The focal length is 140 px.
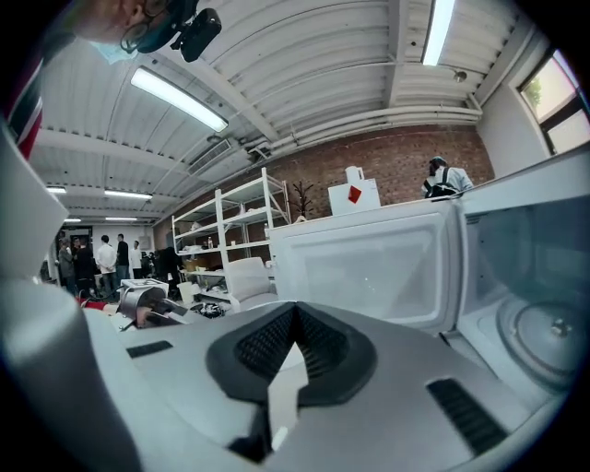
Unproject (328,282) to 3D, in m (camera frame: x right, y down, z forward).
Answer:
(0.057, 0.091, 0.236)

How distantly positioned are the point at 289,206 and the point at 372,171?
131.8 centimetres

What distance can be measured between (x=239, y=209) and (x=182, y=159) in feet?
4.938

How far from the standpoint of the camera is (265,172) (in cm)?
164.6

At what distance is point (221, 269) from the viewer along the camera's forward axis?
227.2 cm

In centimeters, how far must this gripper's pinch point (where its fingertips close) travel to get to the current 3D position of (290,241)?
15.3

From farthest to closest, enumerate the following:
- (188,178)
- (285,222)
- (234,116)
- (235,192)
(188,178)
(285,222)
(235,192)
(234,116)

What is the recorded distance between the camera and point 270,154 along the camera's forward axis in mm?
2104

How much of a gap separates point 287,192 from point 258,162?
2.578 feet

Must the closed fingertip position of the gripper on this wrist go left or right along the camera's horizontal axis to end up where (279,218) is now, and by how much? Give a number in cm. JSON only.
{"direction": "left", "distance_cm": 25.7}

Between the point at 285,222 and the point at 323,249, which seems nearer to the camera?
the point at 323,249

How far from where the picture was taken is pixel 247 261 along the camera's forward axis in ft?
4.826

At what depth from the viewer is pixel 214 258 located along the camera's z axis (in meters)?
2.844

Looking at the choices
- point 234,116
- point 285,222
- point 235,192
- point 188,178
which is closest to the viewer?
point 234,116

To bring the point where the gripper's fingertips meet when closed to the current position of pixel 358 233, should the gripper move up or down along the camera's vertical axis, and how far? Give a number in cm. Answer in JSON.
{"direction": "up", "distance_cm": 4.9}

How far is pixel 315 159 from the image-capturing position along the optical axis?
202.3cm

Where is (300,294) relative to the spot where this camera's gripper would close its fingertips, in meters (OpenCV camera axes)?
(0.014, 0.069, 0.150)

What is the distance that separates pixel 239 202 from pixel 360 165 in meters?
2.105

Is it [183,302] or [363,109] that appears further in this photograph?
[183,302]

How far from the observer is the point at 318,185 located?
2014mm

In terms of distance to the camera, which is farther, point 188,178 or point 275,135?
point 188,178

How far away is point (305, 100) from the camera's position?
1.457 metres

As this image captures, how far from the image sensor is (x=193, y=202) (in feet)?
10.649

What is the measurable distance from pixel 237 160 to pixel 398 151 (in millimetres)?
2521

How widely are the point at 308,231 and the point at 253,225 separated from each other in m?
2.328

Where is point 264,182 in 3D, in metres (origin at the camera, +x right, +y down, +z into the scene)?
(-0.396, -0.607, 1.652)

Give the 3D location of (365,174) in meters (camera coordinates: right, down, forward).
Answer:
(0.957, -0.782, 1.745)
